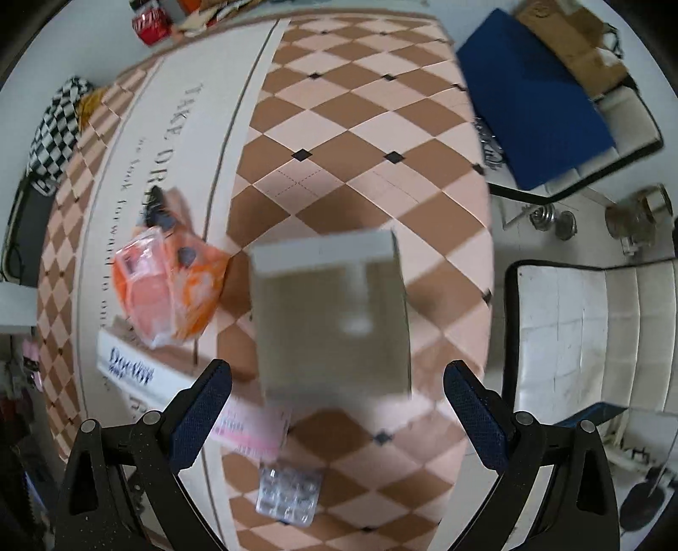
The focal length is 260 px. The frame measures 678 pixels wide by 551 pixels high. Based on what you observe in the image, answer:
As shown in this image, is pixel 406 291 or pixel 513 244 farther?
pixel 513 244

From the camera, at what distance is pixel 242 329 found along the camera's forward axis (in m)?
0.23

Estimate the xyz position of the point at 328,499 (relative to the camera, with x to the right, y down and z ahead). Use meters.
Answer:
(-0.008, 0.213, 0.209)

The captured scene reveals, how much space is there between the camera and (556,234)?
1.02 metres

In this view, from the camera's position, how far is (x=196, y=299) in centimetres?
18.8

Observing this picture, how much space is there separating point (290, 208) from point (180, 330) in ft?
0.48

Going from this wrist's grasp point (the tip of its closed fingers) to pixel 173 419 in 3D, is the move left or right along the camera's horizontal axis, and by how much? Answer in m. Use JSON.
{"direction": "left", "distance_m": 0.054}

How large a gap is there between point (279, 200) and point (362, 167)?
0.281 ft

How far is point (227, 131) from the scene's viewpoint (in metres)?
0.25

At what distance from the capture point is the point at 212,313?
0.689ft

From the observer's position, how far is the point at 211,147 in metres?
0.25

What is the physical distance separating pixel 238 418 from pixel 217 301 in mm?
101

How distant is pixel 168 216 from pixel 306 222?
0.13 m

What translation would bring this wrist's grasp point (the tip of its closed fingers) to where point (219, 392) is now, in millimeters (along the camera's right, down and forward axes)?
(-50, 6, -32)

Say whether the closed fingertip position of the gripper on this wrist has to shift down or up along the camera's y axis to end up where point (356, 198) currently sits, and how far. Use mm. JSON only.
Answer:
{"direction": "up", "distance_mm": 121}

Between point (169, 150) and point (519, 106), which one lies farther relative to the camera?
point (519, 106)

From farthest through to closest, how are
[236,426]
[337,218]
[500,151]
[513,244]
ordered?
[513,244], [500,151], [337,218], [236,426]

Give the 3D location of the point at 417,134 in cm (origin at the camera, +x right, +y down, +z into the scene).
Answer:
(8.6, -16.5, 23.3)

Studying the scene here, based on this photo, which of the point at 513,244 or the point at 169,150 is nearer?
the point at 169,150

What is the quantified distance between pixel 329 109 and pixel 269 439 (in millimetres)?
328

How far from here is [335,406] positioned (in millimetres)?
217

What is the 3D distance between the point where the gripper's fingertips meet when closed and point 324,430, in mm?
125

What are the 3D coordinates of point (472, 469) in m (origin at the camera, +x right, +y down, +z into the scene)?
(0.660, 0.858, 0.925)

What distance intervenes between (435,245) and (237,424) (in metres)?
0.23

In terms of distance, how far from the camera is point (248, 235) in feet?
0.77

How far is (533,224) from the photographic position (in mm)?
1011

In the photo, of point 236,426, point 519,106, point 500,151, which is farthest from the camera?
point 500,151
